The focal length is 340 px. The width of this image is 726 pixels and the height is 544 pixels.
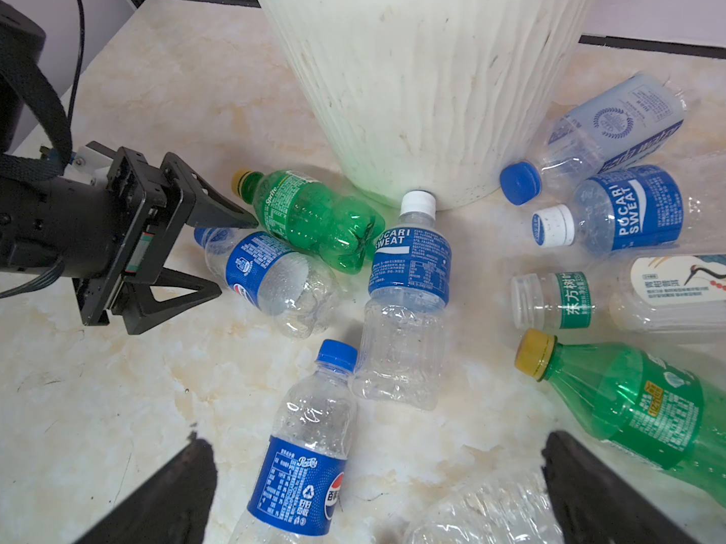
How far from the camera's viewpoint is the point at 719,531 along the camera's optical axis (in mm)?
209

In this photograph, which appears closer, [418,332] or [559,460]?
[559,460]

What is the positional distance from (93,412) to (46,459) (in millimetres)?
50

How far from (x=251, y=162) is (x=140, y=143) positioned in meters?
0.168

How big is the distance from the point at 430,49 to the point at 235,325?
27.0 cm

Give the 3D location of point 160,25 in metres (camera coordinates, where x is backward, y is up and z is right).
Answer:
(-0.544, 0.368, -0.321)

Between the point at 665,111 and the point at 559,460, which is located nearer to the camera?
the point at 559,460

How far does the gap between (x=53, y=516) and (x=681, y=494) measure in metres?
0.474

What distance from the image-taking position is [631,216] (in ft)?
0.750

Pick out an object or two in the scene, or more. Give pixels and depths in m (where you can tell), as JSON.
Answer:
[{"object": "clear blue-capped Pepsi bottle", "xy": [269, 275]}, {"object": "Pocari bottle", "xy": [409, 285], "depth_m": 0.241}, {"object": "larger green bottle", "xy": [685, 422], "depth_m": 0.183}]

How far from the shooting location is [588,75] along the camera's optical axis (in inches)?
13.74

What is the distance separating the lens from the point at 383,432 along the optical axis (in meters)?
0.270

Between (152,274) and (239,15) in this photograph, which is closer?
(152,274)

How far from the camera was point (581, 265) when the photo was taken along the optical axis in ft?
0.922

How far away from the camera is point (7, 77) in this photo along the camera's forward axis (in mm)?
154

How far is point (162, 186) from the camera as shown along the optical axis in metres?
0.228

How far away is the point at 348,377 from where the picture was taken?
26.6 cm

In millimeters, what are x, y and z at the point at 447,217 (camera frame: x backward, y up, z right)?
(-323, 50, 82)
